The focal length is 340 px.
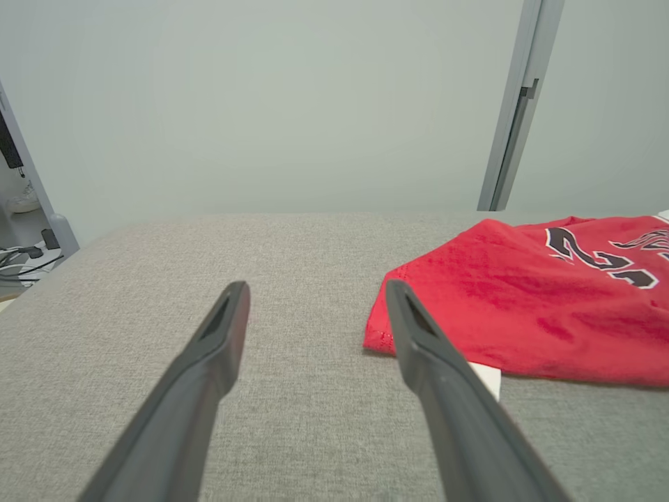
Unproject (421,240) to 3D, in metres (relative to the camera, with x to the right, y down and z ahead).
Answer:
(0.091, -0.011, 0.368)

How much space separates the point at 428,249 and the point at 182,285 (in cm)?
23.8

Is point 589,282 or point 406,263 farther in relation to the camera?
point 406,263

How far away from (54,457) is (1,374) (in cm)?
10.0

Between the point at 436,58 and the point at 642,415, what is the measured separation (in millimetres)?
605

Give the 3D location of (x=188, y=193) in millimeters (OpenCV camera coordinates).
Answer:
(-317, -124, 739)

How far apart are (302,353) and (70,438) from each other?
14.2 centimetres

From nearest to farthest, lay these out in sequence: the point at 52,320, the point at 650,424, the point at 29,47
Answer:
the point at 650,424 → the point at 52,320 → the point at 29,47

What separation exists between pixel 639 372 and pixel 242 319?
0.780 ft

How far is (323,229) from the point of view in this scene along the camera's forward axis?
406 mm

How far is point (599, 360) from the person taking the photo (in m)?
0.202

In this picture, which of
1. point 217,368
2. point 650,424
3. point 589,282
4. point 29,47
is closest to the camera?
point 217,368

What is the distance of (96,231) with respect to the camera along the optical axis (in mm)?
792

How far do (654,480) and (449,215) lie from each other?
12.73 inches

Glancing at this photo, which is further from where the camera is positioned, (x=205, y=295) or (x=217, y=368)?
(x=205, y=295)

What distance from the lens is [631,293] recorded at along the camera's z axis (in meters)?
0.223

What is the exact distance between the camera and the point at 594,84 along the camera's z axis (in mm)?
634

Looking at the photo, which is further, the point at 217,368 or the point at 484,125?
the point at 484,125

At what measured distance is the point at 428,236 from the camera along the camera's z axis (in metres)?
0.378

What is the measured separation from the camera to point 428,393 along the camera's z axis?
73 mm

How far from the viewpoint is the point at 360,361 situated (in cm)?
22.1

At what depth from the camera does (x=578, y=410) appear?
0.191 metres

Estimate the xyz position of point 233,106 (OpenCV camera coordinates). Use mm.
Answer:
(-192, -273, 653)
